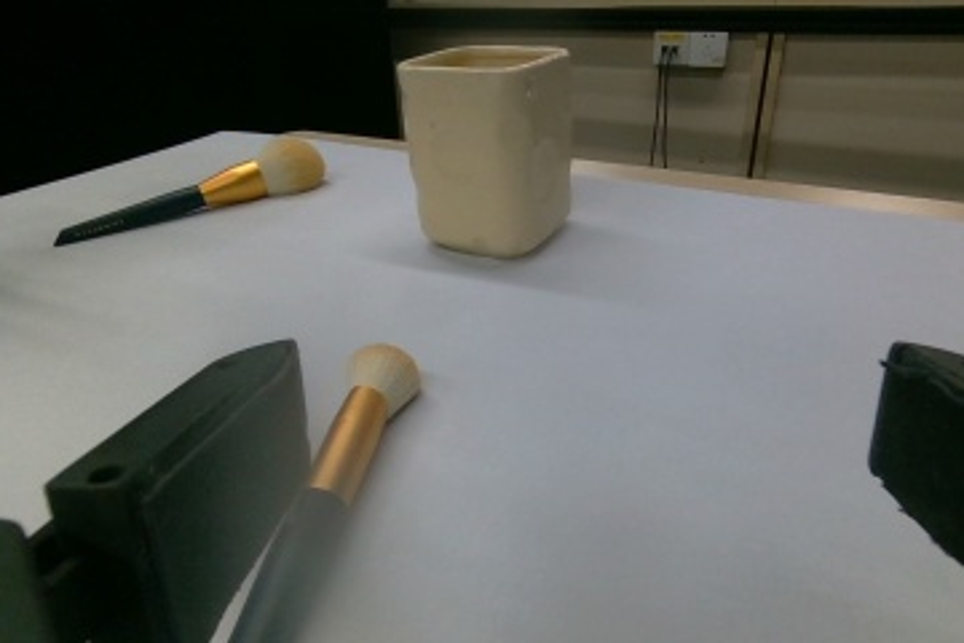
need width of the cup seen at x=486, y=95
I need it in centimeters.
9.3 cm
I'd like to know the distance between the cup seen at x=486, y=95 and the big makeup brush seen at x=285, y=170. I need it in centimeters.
23.6 cm
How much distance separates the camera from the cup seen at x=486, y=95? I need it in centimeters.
29.6 cm
